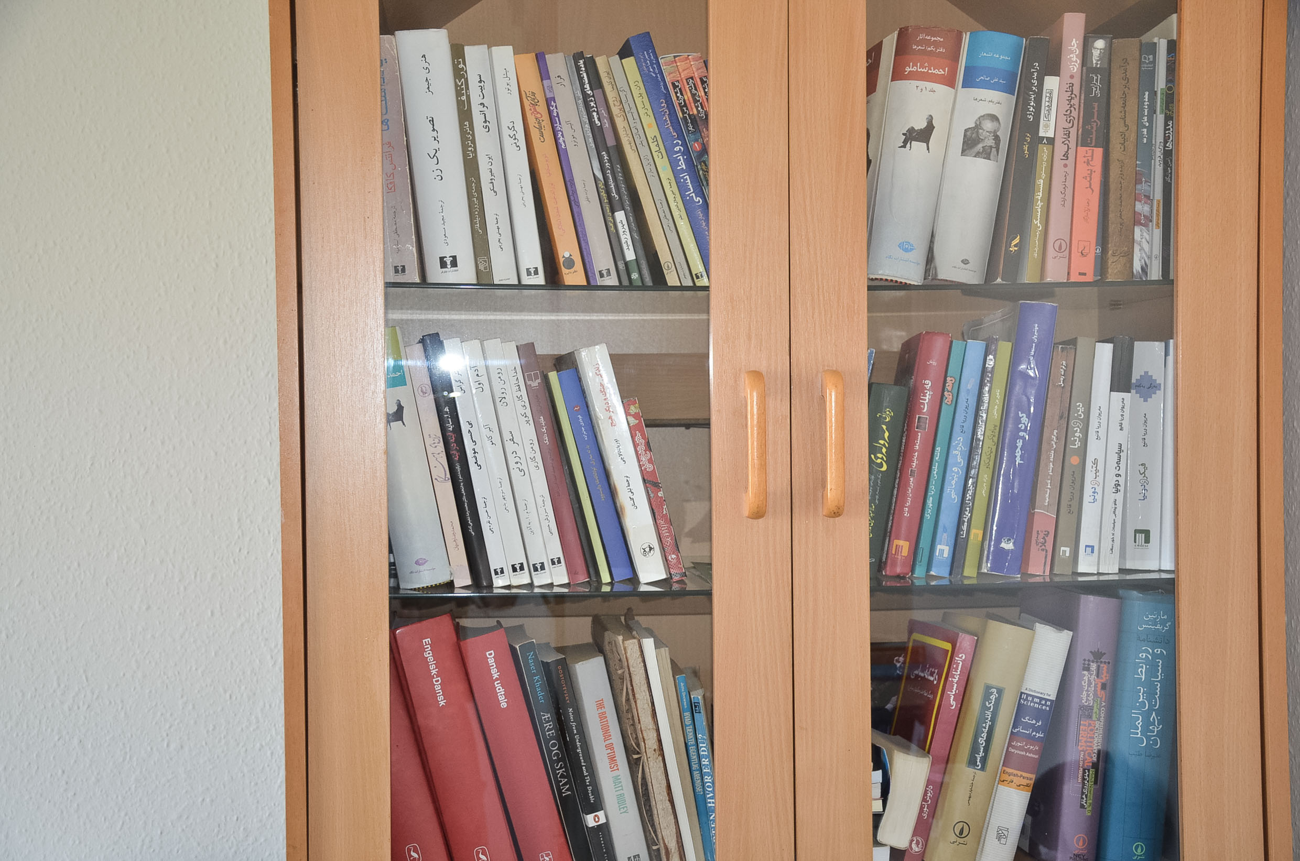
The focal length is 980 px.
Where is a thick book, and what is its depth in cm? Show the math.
Position in the image: (1018, 440)
Edges: (1000, 573), (1039, 302)
Apparent size = √((1039 − 1000)² + (573 − 302)²) = 274 px
True size ≈ 24.3 cm
Distance from the camera = focal length × true size / apparent size = 980 × 24.3 / 274 = 86.9 cm
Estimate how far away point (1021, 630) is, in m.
0.874
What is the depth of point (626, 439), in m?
0.855
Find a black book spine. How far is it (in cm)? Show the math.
Position in the image: (456, 460)
Edges: (431, 336), (485, 586)
Apparent size = √((485 − 431)² + (586 − 336)²) = 256 px
True size ≈ 22.0 cm
Distance from the camera = focal length × true size / apparent size = 980 × 22.0 / 256 = 84.2 cm
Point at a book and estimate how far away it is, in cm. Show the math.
Position in the image: (411, 483)
Edges: (390, 327), (424, 587)
Apparent size = √((424 − 390)² + (587 − 327)²) = 262 px
True size ≈ 22.1 cm
Distance from the camera = focal length × true size / apparent size = 980 × 22.1 / 262 = 82.7 cm
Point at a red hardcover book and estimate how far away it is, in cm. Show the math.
Position in the image: (914, 444)
Edges: (898, 576), (930, 332)
Apparent size = √((930 − 898)² + (576 − 332)²) = 246 px
True size ≈ 21.7 cm
Distance from the camera = focal length × true size / apparent size = 980 × 21.7 / 246 = 86.4 cm
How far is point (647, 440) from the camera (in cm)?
84.9
